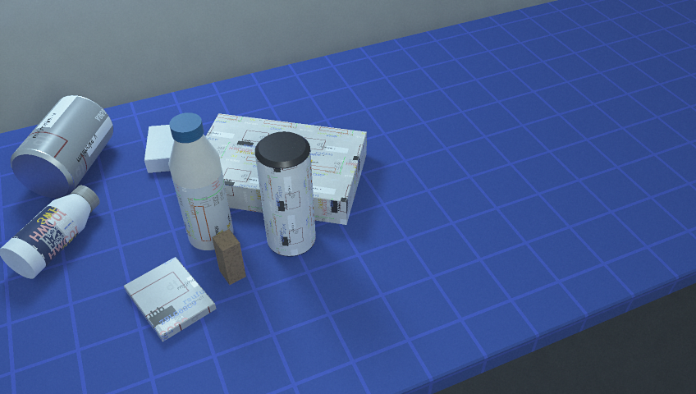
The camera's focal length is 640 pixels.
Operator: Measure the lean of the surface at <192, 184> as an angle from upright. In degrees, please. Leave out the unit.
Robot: 0
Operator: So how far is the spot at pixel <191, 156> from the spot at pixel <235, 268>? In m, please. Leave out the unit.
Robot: 0.12
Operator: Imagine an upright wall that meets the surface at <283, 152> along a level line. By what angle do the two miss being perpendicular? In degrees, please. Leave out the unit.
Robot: 0
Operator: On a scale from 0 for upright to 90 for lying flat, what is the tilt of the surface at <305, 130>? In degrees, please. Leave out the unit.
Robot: 90
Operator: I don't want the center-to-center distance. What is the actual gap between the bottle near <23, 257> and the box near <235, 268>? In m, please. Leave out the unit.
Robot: 0.16
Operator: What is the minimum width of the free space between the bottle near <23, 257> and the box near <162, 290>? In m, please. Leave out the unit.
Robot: 0.09
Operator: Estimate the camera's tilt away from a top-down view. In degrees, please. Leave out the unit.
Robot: 46
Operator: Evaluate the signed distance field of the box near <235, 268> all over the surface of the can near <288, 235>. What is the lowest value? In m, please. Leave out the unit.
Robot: 0.04
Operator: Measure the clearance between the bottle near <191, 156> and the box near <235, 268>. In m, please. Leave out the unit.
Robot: 0.03
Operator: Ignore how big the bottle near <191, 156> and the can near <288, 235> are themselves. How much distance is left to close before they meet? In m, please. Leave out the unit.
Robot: 0.04
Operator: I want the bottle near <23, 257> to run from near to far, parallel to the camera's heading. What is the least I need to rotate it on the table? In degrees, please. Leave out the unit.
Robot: 24
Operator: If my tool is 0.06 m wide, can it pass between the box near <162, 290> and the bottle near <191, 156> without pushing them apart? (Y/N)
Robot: N
